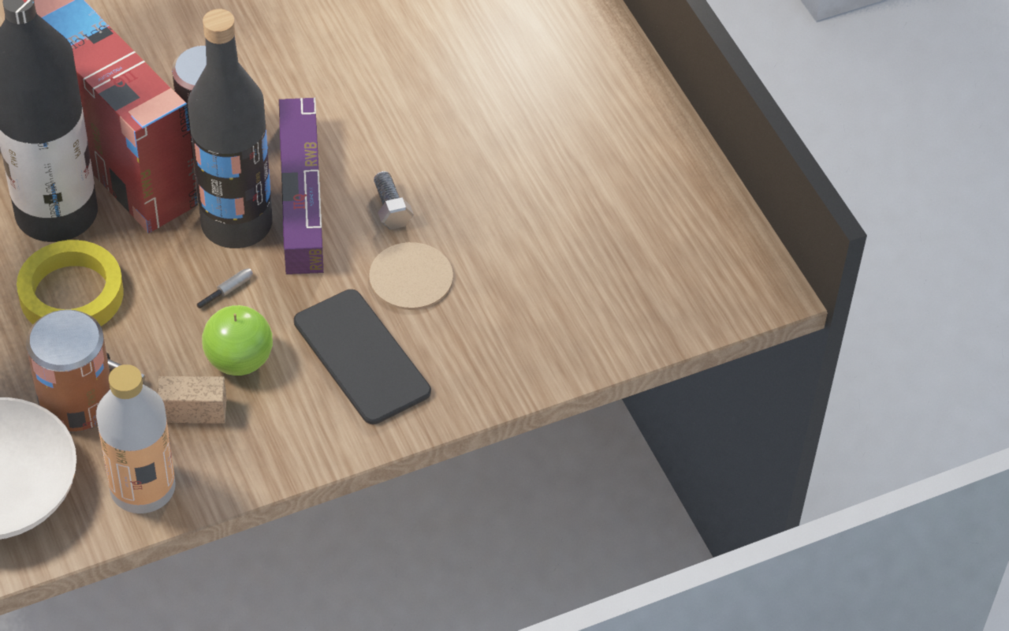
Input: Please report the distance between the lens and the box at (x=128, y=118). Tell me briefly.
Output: Roughly 8.0 ft from the viewpoint.
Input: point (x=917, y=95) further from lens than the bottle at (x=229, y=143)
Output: Yes
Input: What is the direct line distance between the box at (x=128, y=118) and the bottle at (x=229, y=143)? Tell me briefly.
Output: Roughly 0.4 ft in a straight line.
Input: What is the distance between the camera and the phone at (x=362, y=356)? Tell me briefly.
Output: 8.0 ft from the camera.
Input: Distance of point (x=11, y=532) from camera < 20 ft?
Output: Yes
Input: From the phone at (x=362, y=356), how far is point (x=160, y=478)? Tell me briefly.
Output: Straight line: 0.9 ft.
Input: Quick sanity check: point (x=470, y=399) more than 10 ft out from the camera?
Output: No
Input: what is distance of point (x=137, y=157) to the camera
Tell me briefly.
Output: Estimated at 8.0 ft.
